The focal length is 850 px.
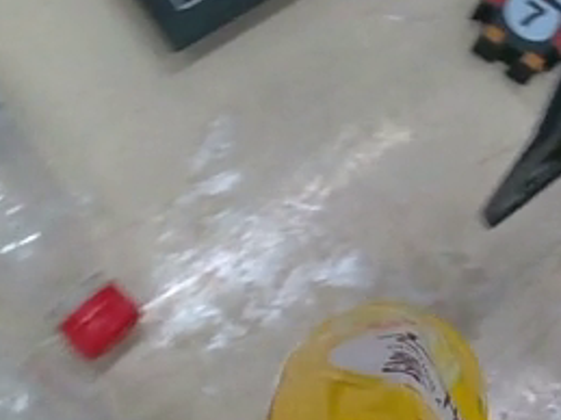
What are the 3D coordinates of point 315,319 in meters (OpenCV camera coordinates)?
(0.017, 0.053, 0.412)

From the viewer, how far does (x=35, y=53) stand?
42.8 centimetres

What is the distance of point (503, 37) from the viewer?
441 millimetres

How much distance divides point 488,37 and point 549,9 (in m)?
0.039

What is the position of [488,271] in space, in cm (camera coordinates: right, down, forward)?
(10.7, 3.1, 42.9)

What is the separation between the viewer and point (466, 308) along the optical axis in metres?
0.423

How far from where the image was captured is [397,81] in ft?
1.471

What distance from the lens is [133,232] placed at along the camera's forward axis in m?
0.413

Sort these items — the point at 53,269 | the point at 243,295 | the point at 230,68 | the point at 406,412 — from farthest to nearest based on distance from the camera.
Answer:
the point at 230,68 > the point at 243,295 > the point at 53,269 > the point at 406,412

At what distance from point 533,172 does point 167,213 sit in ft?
0.739

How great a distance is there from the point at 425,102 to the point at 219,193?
0.386 ft

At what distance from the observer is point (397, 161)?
43.8 centimetres

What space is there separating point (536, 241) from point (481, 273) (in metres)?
0.036

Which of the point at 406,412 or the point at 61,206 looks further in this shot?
the point at 61,206

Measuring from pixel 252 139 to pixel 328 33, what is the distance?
70 mm

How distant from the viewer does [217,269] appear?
413mm

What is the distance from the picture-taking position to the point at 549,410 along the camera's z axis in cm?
41.5

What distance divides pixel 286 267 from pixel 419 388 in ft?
0.847

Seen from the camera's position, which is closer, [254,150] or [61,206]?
[61,206]

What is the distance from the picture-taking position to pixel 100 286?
368mm

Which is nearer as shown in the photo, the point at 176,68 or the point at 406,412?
the point at 406,412

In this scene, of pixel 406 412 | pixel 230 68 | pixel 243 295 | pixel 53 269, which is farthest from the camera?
pixel 230 68

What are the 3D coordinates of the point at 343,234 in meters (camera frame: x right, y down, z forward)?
(0.032, 0.013, 0.425)
